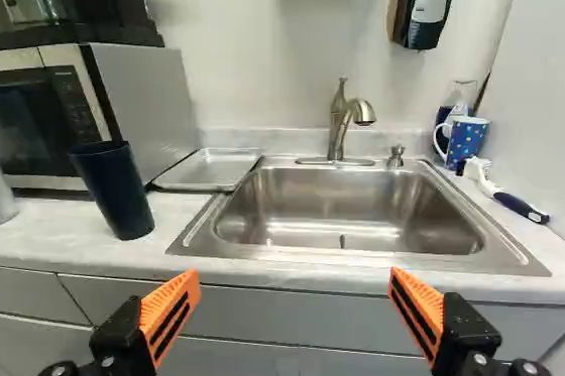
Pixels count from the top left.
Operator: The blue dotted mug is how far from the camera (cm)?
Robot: 67.5
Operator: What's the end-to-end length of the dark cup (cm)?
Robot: 17.9
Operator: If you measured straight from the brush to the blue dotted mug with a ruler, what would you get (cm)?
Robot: 22.9
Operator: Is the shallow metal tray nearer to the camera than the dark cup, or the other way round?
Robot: dark cup
